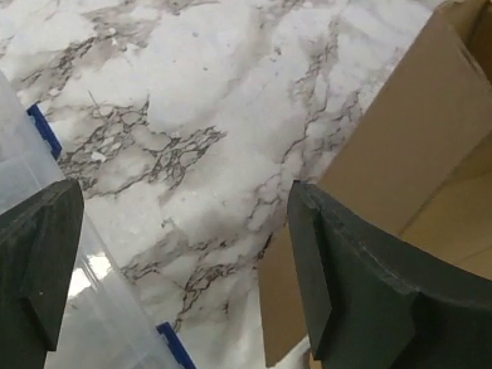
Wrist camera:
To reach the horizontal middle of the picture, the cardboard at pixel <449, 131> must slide left.
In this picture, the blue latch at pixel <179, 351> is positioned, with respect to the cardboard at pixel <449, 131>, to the left.
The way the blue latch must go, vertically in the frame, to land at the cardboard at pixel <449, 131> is up.
